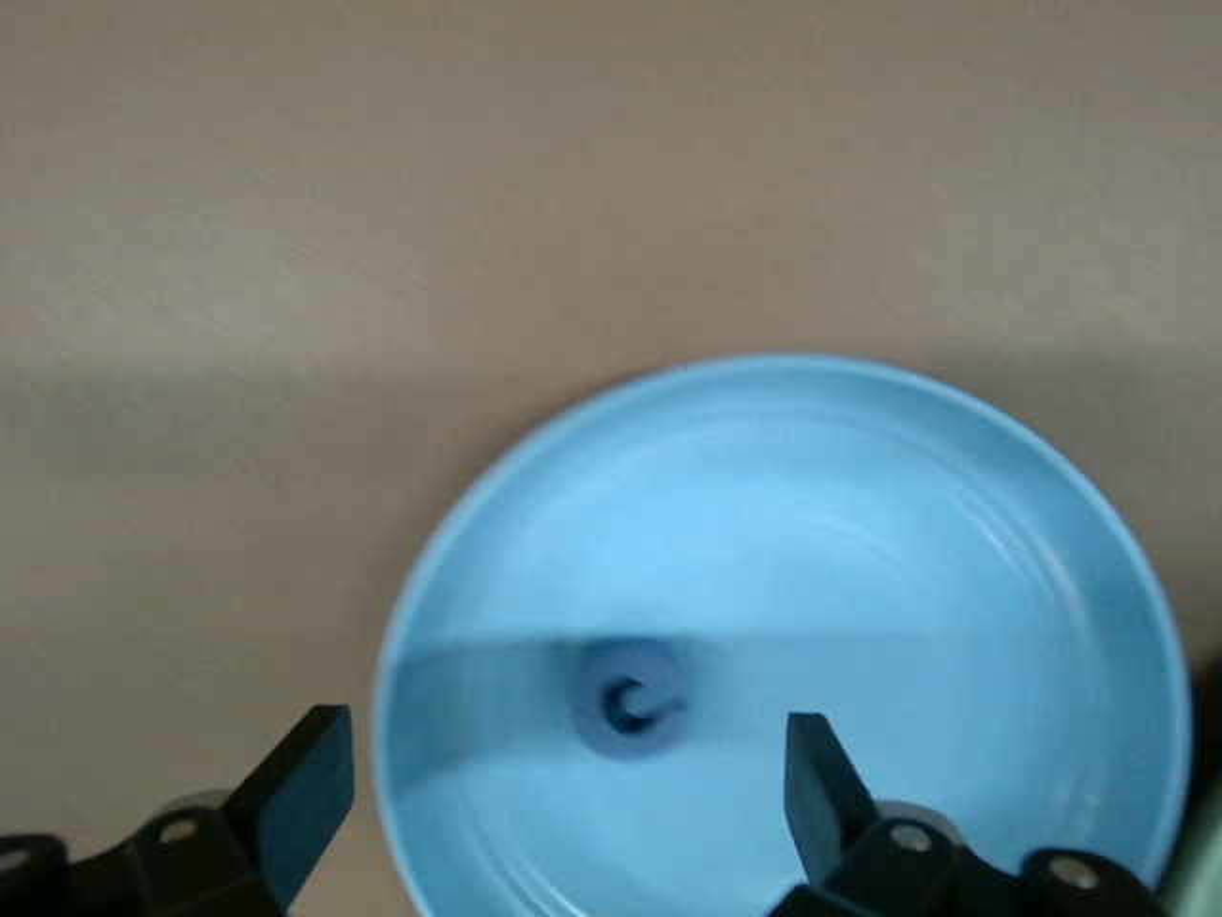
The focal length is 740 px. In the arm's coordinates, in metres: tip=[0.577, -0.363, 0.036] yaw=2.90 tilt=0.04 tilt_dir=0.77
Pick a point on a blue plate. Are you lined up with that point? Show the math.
Blue plate: pixel (837, 539)
Where the gripper would land: (581, 685)
Gap right in the picture: about 0.068 m
Gap up in the picture: about 0.038 m
Picture right, in the arm's axes = (cos(yaw), sin(yaw)) = (cos(2.90), sin(2.90)) = (-0.971, 0.239)
Picture up, in the arm's axes = (-sin(yaw), cos(yaw)) = (-0.239, -0.971)
Move = gap right * picture right + gap up * picture up = 0.068 * (-0.971, 0.239) + 0.038 * (-0.239, -0.971) = (-0.075, -0.021) m
Target = tip + move = (0.577, -0.363) + (-0.075, -0.021) = (0.502, -0.384) m
Distance to move = sqrt((-0.075)^2 + (-0.021)^2) = 0.078 m
Lined up (within 0.02 m)? 0.078 >= 0.02, so no
